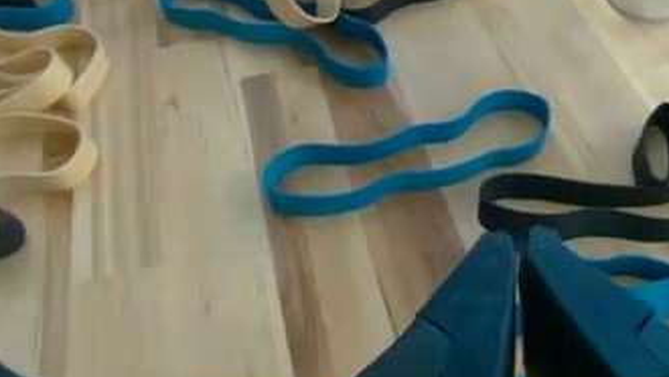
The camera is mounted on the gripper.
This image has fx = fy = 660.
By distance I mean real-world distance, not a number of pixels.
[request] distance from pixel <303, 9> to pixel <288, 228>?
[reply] I'd say 15.0 cm.
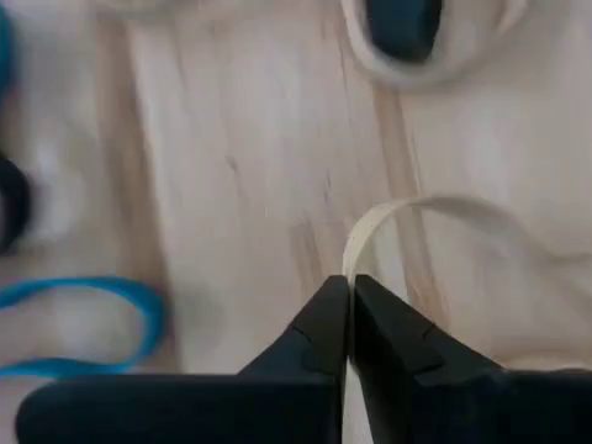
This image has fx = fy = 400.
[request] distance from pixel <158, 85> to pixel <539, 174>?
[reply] I'd say 15.4 cm.
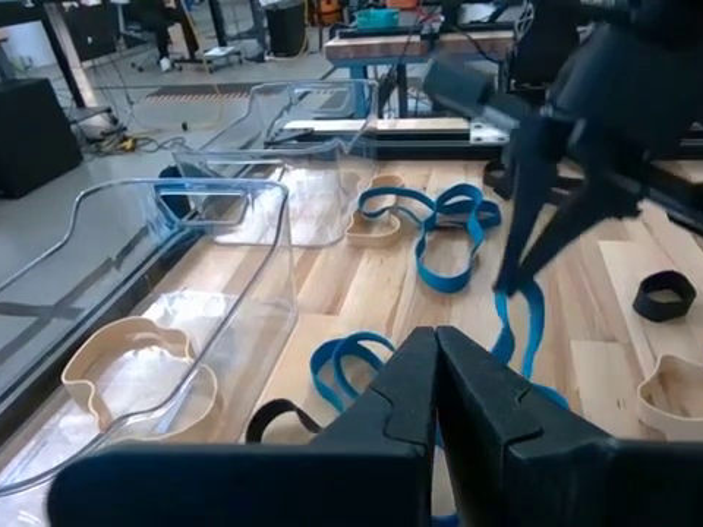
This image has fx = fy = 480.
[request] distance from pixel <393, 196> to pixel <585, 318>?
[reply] I'd say 25.9 cm.
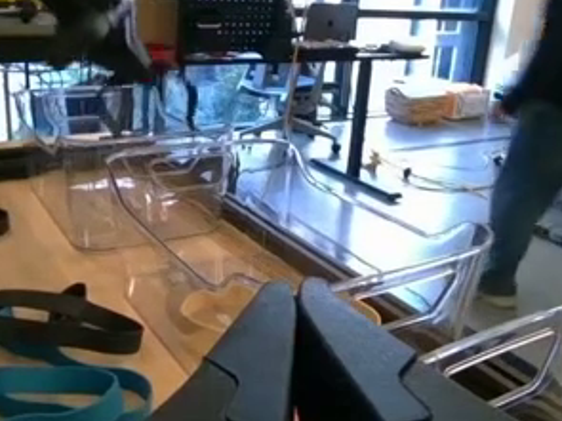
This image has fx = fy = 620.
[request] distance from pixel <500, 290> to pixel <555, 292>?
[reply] I'd say 31.7 cm.
